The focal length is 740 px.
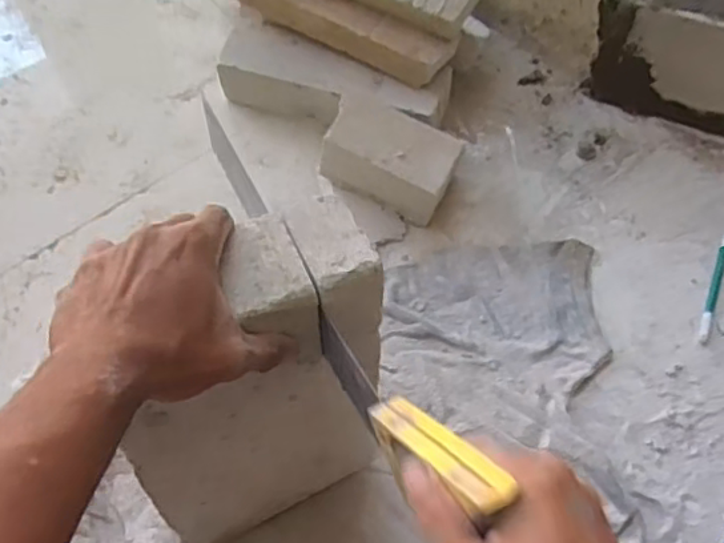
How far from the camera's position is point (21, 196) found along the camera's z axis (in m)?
0.933

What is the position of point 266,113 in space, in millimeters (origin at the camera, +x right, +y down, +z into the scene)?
(-127, -210, 980)

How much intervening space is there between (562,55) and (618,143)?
0.139 m

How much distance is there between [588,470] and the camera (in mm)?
730

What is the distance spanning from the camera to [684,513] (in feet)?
2.342

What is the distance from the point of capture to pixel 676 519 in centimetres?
71.1

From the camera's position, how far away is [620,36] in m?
0.887

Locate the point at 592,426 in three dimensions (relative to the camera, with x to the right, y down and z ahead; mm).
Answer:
(239, 160, 762)

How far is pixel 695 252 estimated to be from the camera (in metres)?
0.853

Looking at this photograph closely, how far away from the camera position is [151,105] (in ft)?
3.284

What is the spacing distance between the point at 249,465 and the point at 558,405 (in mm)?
338

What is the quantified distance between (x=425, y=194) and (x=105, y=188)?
1.332ft

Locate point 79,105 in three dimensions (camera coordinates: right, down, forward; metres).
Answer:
(-0.385, -0.225, 1.002)

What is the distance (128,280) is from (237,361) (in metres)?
0.077

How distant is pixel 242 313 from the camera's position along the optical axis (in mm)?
451

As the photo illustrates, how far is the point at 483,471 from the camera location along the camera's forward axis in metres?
0.328

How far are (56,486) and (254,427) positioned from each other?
0.836 ft

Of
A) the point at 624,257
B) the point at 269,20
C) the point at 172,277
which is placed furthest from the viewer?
the point at 269,20

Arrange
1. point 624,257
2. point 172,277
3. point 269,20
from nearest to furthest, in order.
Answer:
1. point 172,277
2. point 624,257
3. point 269,20

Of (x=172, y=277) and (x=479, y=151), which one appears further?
(x=479, y=151)

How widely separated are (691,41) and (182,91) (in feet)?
2.120

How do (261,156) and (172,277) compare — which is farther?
(261,156)
